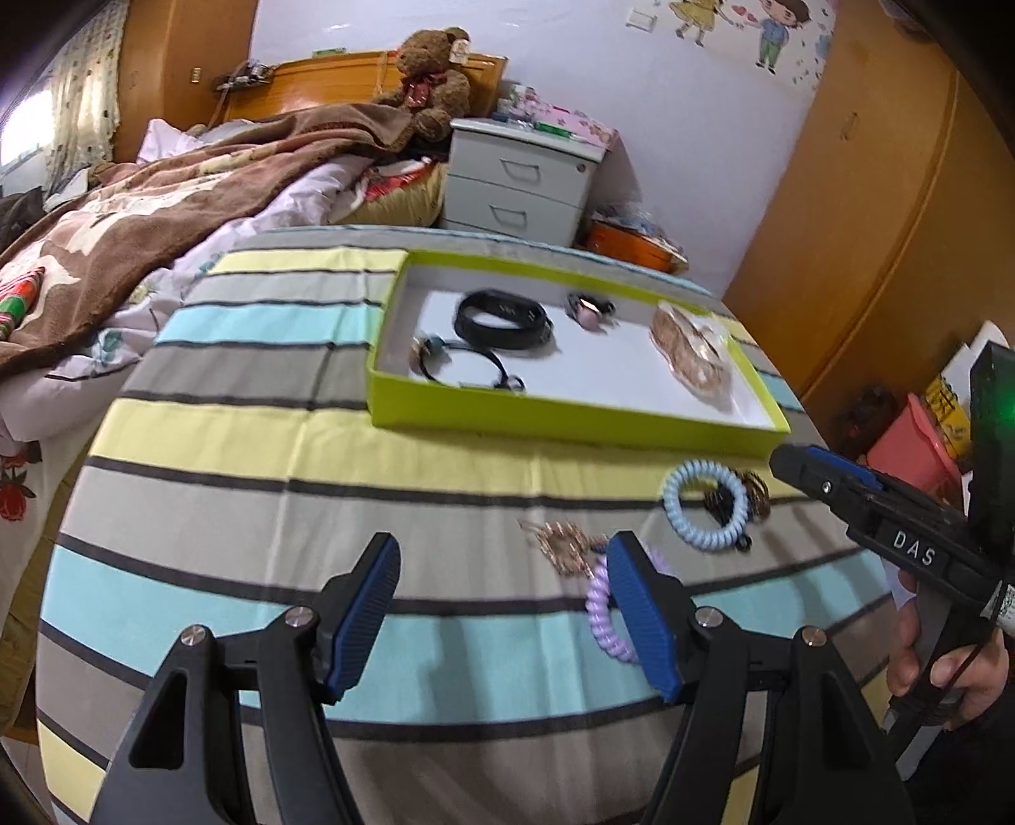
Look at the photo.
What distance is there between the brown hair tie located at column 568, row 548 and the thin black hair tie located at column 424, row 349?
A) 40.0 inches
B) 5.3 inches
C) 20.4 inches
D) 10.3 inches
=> B
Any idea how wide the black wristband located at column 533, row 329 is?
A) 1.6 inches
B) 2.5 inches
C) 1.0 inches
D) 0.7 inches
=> B
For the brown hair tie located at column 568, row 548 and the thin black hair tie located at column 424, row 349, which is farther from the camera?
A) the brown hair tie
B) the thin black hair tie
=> B
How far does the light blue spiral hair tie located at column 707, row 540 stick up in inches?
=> 0.7 inches
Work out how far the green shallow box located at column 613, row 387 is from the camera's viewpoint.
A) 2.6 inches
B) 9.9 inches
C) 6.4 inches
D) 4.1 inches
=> B
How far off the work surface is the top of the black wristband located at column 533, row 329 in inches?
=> 0.8 inches
